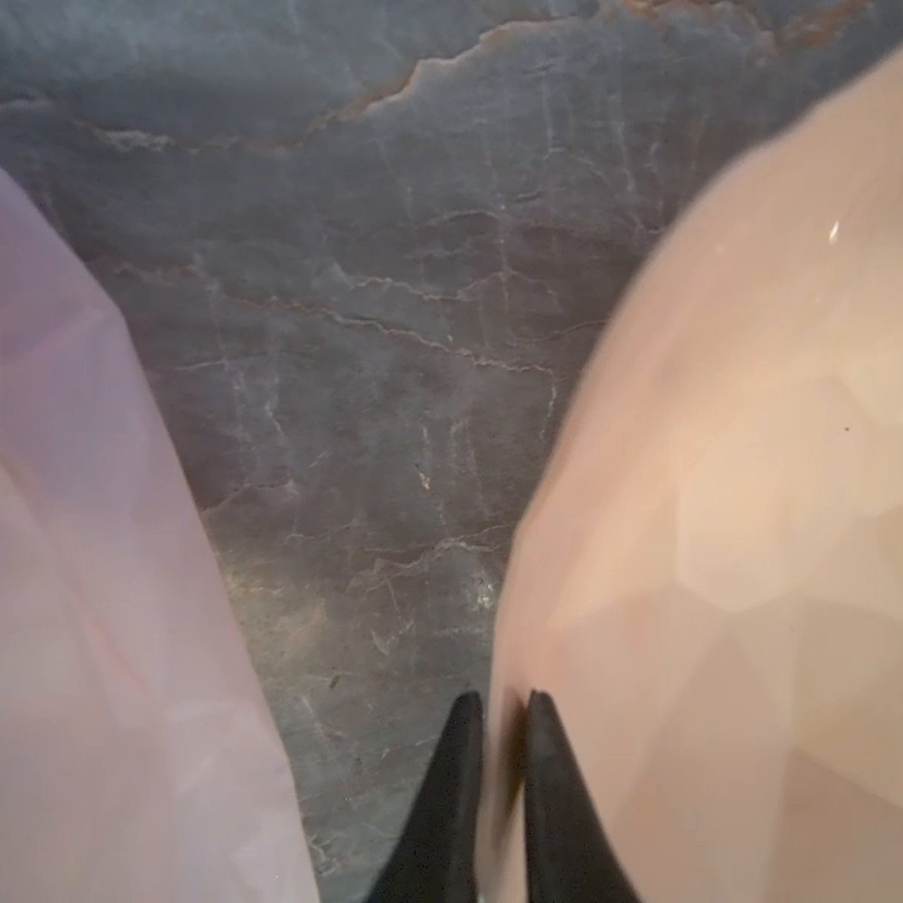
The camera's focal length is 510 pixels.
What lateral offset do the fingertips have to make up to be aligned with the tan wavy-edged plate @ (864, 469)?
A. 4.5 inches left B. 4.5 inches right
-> B
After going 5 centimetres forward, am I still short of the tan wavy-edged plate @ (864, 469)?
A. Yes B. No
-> A
